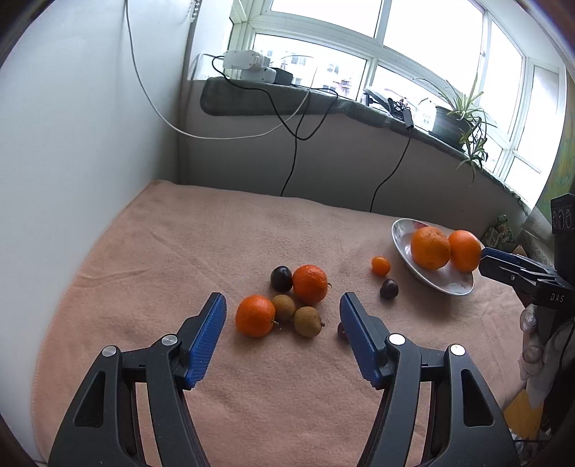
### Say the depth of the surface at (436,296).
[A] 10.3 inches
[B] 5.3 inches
[A] 10.3 inches

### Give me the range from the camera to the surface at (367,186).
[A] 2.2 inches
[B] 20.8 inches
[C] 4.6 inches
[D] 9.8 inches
[B] 20.8 inches

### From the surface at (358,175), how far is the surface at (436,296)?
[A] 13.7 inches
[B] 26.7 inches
[A] 13.7 inches

